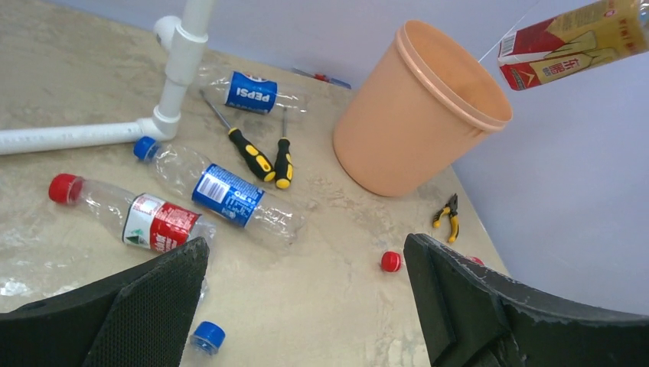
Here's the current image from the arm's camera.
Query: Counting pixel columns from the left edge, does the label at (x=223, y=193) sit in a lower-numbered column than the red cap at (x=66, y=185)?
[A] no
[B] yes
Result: [A] no
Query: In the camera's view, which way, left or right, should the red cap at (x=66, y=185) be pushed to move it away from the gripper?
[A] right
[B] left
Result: [B] left
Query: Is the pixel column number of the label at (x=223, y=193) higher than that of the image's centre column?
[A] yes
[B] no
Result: [B] no
